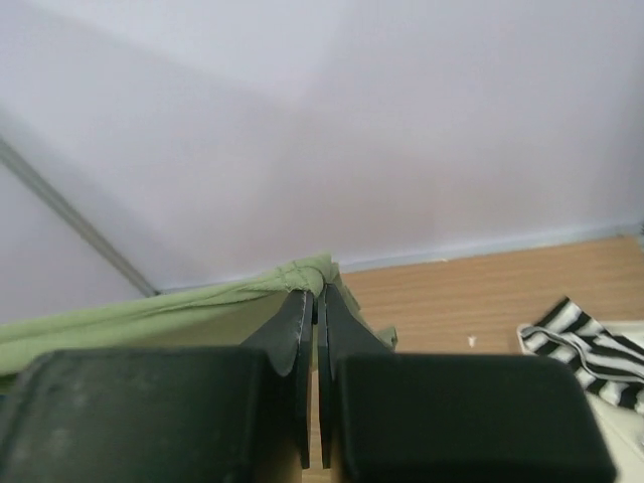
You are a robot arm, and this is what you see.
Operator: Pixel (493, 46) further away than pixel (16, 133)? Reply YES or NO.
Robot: NO.
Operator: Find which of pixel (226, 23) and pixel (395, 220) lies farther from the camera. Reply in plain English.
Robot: I'd go with pixel (395, 220).
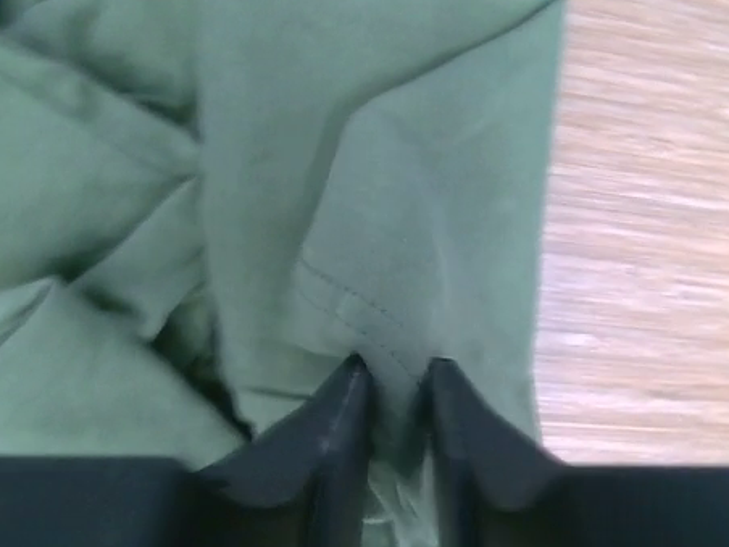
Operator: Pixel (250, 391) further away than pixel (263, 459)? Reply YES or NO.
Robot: YES.
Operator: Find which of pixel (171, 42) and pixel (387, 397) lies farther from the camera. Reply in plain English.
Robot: I'd go with pixel (171, 42).
